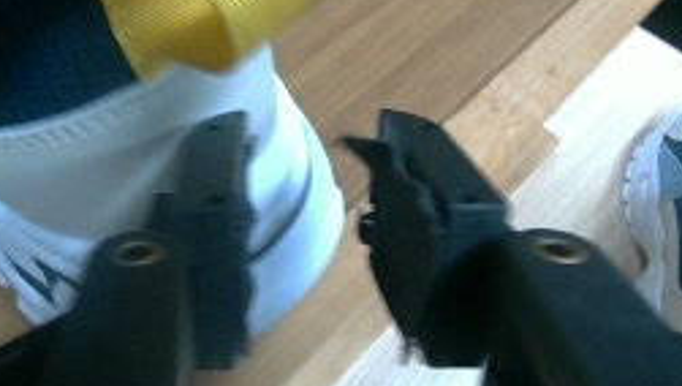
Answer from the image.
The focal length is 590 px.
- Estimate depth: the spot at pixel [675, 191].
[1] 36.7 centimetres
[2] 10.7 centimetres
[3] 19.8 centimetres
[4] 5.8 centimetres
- 1
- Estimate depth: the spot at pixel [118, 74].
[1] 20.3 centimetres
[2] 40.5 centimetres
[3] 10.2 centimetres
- 3
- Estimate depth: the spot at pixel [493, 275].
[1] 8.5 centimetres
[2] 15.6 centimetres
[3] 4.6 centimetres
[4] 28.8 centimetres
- 1
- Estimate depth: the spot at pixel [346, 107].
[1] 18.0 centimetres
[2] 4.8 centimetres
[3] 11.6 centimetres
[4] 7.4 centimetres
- 1
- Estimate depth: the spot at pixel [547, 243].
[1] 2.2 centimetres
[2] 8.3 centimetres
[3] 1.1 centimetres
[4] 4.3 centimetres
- 2
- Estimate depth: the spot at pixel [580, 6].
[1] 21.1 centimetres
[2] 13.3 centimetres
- 1
